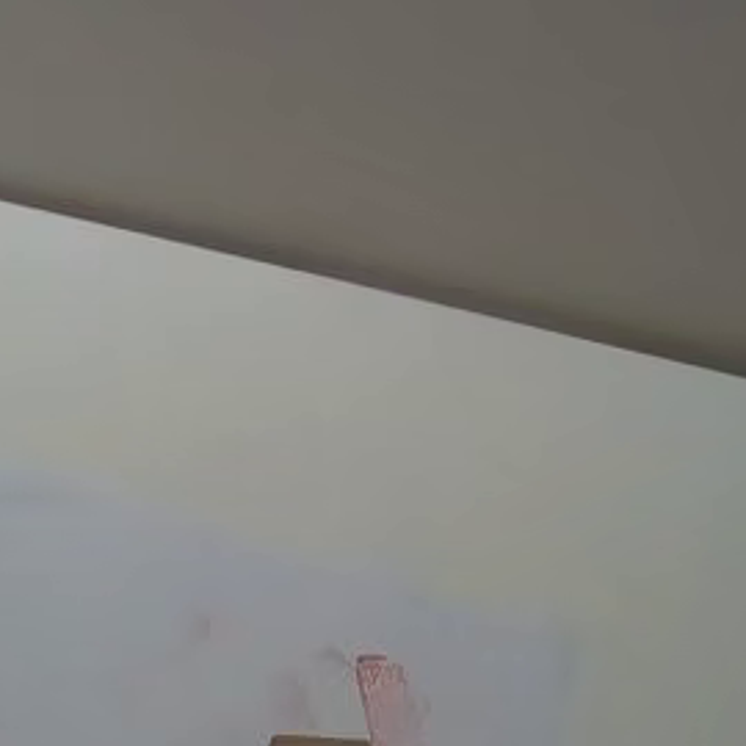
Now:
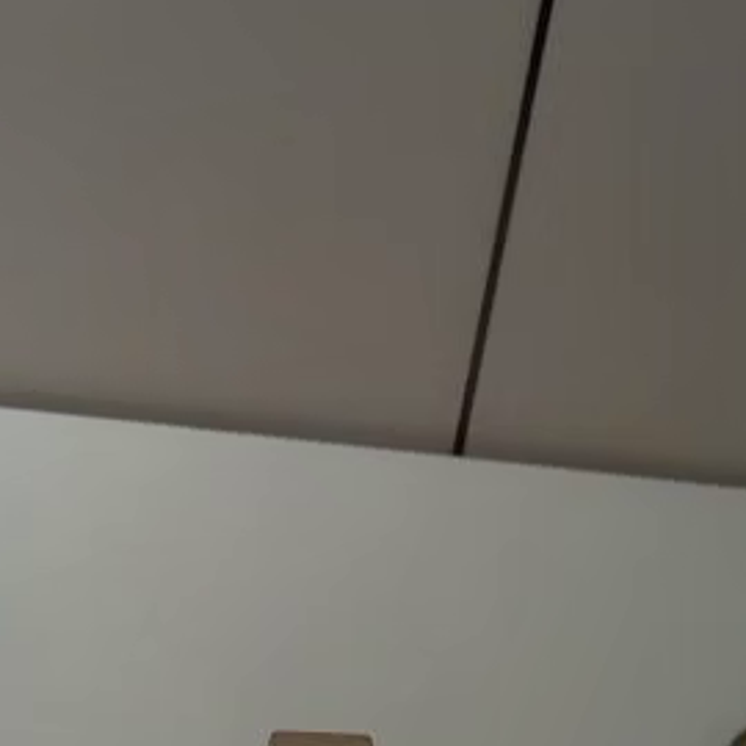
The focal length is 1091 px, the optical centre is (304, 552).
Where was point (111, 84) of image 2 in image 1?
out of view
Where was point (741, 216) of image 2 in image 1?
out of view
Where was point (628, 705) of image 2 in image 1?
out of view
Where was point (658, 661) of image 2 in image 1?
out of view
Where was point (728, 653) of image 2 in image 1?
out of view
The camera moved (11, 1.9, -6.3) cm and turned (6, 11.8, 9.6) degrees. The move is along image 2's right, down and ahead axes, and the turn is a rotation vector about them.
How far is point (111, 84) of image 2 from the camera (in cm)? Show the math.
In image 1: out of view, so can't triangulate
Estimated depth ~ 40.5 cm
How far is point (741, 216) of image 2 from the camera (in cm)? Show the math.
In image 1: out of view, so can't triangulate
Estimated depth ~ 41.7 cm
